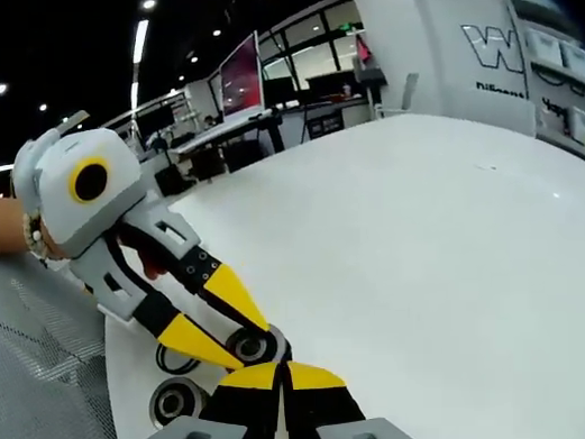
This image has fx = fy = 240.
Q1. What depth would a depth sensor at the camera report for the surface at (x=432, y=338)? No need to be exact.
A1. The surface at (x=432, y=338) sits about 12 cm away.

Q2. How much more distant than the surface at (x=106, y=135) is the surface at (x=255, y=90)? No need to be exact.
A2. 45 cm farther.

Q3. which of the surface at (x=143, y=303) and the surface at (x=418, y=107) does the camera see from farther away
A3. The surface at (x=418, y=107), by depth.

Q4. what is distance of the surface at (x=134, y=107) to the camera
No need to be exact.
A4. Depth: 349 cm.

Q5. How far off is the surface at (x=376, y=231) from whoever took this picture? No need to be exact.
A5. It's 23 cm away.

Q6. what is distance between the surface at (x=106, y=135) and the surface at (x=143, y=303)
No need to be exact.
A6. Roughly 10 cm in a straight line.

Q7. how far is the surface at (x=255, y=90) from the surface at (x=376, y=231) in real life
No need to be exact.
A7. About 51 cm, straight-line.

